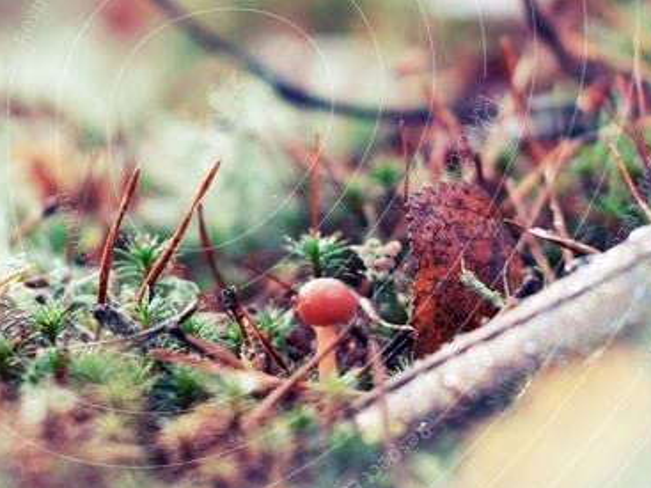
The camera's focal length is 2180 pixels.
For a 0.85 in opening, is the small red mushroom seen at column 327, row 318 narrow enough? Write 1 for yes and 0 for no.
1
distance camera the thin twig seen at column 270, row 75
Estimated at 0.471 m.
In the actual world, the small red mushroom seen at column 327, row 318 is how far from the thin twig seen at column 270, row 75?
Close to 0.084 m.
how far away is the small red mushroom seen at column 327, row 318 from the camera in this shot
Depth: 0.403 m.
